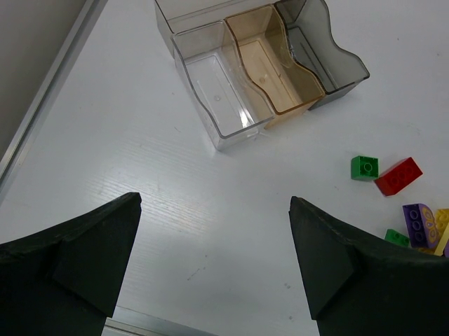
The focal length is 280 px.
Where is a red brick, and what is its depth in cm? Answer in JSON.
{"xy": [398, 176], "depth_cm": 40.7}
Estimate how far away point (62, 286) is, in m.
0.080
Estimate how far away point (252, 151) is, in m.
0.408
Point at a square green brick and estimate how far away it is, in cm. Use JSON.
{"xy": [365, 167], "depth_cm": 41.4}
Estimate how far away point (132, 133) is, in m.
0.389
